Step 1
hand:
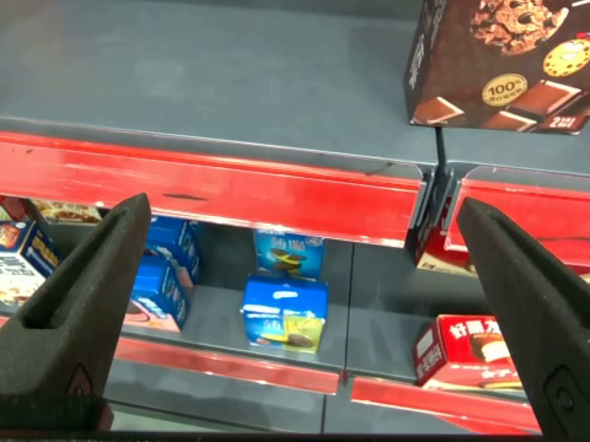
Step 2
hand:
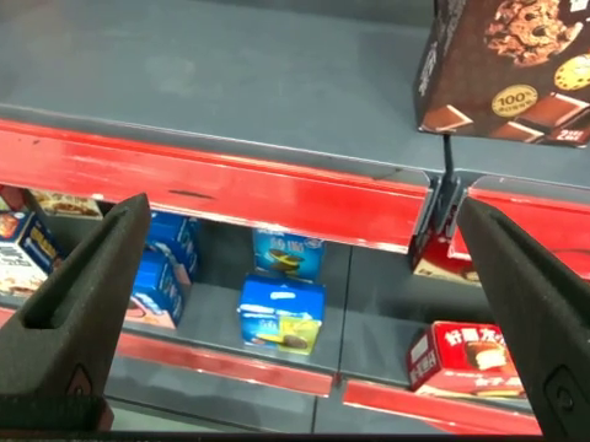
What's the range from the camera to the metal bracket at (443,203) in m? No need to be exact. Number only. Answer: 0.22
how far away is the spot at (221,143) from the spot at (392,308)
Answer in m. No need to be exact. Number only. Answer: 0.43
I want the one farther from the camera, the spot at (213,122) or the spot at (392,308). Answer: spot at (392,308)
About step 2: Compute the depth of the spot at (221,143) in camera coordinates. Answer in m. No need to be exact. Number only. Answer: 0.21
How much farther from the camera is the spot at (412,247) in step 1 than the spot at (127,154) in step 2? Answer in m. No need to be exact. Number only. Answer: 0.40
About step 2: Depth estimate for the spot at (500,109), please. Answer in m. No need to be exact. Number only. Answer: 0.21
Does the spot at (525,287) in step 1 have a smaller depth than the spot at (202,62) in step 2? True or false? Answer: True
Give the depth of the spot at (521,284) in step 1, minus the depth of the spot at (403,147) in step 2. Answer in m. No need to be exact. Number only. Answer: -0.12
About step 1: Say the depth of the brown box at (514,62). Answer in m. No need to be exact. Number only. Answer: 0.19
